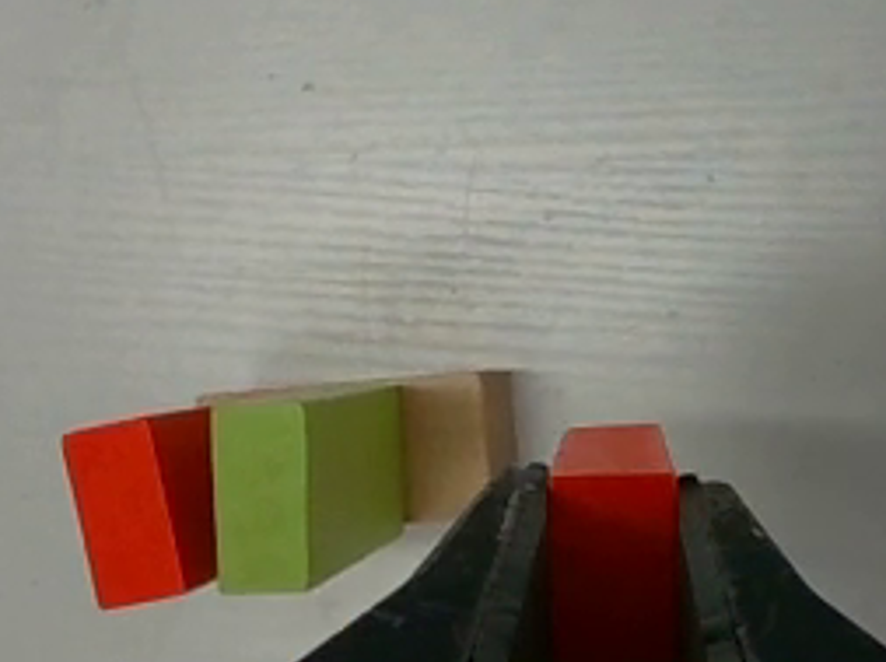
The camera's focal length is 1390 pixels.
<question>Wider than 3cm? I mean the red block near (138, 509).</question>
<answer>no</answer>
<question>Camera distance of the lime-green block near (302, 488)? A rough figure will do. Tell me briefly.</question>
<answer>In camera coordinates, the lime-green block near (302, 488) has a depth of 18cm.</answer>
